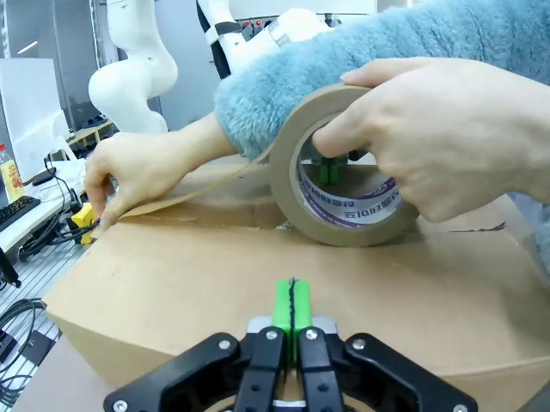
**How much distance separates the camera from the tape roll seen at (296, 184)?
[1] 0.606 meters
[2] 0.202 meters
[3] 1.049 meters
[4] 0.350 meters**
2

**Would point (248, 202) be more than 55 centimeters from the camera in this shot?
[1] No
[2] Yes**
1

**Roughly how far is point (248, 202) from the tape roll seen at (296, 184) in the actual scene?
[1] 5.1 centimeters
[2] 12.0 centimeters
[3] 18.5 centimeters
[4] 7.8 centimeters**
4

